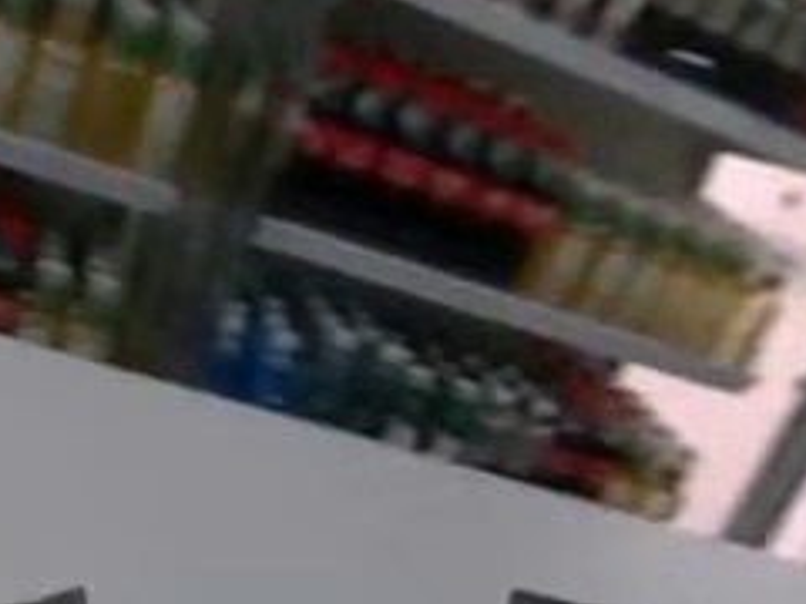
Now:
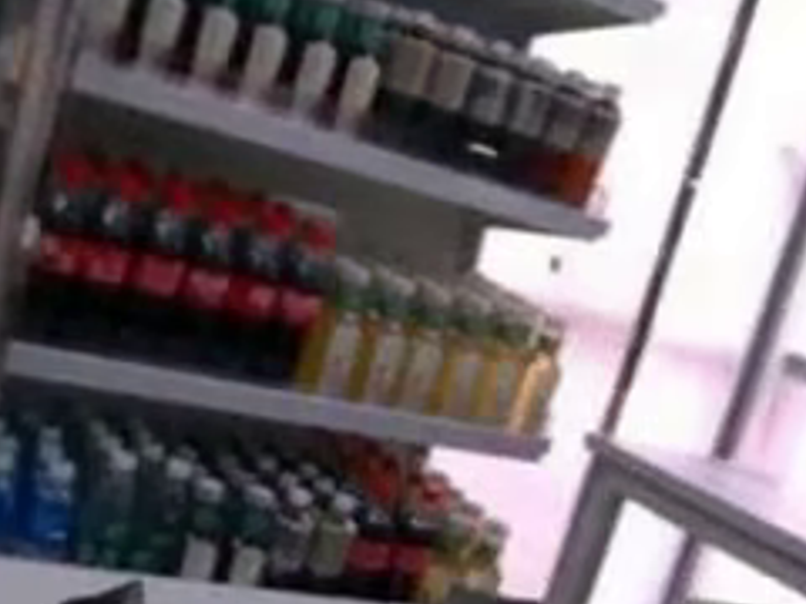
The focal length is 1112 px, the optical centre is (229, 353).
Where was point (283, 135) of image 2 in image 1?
[540, 41]
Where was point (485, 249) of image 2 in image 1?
[717, 176]
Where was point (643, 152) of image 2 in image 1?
out of view
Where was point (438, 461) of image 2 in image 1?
[637, 380]
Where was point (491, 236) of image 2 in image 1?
[727, 163]
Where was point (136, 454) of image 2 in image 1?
[354, 333]
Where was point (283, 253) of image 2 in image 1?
[523, 158]
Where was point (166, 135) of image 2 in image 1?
[426, 30]
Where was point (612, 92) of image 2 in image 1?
out of view
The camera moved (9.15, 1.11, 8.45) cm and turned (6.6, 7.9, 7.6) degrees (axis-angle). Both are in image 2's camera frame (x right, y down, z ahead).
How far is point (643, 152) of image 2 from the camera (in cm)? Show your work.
Same point in image 1: out of view, so can't triangulate
Depth by eye ≈ 240.1 cm
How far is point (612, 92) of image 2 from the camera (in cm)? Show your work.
Same point in image 1: out of view, so can't triangulate
Depth by eye ≈ 169.5 cm
